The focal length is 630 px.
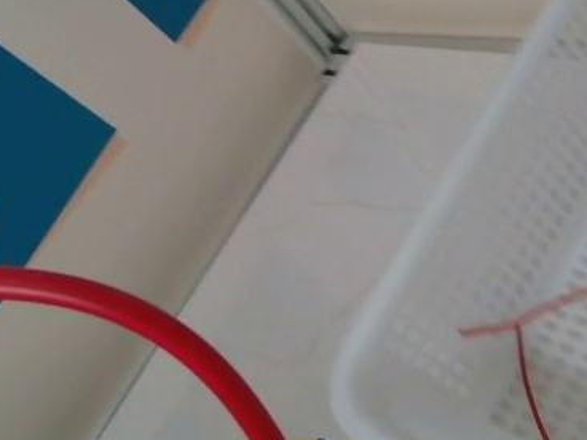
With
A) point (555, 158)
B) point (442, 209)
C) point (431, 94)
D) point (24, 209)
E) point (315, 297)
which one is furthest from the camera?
point (24, 209)

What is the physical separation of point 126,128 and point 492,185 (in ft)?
1.332

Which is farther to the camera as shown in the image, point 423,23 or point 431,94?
point 423,23

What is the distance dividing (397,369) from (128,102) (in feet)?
1.376

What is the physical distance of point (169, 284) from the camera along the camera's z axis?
71.7 cm

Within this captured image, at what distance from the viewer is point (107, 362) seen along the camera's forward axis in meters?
0.696

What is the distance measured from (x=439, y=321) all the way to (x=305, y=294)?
19.4 centimetres

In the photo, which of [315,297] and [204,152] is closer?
[315,297]

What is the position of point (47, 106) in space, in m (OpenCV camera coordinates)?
(-0.229, -0.106, 0.596)

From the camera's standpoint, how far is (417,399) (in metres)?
0.351

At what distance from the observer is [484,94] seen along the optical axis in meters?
0.523

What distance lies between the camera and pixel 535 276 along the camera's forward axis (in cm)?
38.8

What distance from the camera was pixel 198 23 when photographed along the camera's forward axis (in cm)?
66.5

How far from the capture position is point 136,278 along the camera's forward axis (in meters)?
0.691

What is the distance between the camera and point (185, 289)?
2.363ft

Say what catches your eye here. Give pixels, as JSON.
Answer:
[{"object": "red cable", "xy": [125, 305]}]

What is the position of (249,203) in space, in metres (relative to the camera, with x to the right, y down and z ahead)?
(-0.047, -0.018, 0.687)

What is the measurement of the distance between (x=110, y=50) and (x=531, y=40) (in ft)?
1.326
